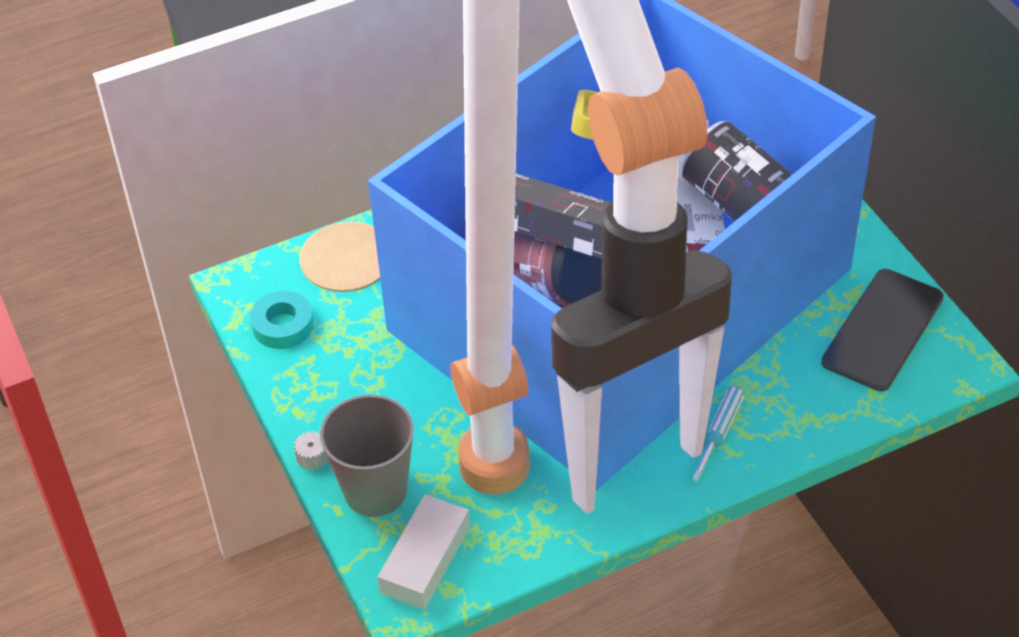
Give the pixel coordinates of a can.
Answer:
[732,170]

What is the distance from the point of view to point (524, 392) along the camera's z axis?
167.9 cm

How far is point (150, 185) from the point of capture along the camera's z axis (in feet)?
7.118

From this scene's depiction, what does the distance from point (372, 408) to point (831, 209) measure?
19.70 inches

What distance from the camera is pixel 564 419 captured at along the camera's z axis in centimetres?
125.7

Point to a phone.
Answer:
[882, 330]

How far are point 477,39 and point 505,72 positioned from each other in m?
0.040

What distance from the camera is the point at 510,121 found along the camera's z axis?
1.375 m

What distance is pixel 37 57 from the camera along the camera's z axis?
11.564 ft

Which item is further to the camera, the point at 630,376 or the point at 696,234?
the point at 696,234

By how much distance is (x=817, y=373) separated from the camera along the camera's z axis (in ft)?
6.092

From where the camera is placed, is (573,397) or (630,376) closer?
(573,397)

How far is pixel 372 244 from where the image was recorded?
199.0 centimetres

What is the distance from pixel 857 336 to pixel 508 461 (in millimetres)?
399

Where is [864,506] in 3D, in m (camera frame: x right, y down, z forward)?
(0.502, 0.265, 2.573)

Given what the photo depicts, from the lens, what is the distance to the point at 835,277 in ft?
6.332

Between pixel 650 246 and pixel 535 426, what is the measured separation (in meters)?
0.649

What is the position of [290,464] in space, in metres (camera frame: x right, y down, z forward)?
(-0.217, 0.144, 1.801)

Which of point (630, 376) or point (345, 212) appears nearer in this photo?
point (630, 376)
